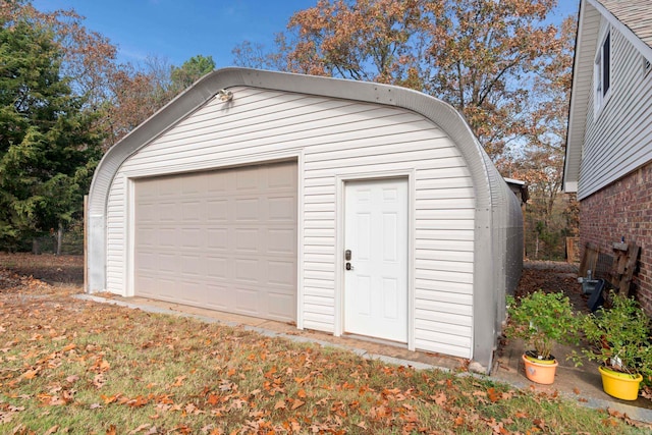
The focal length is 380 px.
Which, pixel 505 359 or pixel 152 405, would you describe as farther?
pixel 505 359

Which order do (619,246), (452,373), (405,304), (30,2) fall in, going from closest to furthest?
1. (452,373)
2. (405,304)
3. (619,246)
4. (30,2)

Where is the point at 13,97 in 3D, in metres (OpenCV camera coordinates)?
(-7.03, -2.71, 8.58)

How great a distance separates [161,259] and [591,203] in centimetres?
978

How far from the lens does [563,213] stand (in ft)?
57.5

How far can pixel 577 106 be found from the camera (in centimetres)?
977

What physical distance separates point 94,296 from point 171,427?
18.5 feet

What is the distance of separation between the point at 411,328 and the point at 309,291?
4.85ft

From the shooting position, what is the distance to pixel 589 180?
30.5 ft

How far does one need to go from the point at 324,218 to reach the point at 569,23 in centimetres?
1578

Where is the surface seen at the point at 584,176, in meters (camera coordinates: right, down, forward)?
(6.93, -1.09, 10.22)

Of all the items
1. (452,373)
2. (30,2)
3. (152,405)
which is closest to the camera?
(152,405)

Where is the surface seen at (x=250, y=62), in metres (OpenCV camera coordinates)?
(-3.70, -7.55, 18.58)

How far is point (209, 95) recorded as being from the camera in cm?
630

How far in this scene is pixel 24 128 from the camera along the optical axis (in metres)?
8.17

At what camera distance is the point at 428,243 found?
436cm

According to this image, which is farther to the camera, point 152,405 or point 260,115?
point 260,115

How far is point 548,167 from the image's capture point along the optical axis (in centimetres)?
1844

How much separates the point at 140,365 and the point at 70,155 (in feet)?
25.6

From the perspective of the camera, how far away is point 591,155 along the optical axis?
8.98 metres

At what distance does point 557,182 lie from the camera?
18469 mm

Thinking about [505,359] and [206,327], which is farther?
[206,327]

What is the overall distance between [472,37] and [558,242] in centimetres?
951
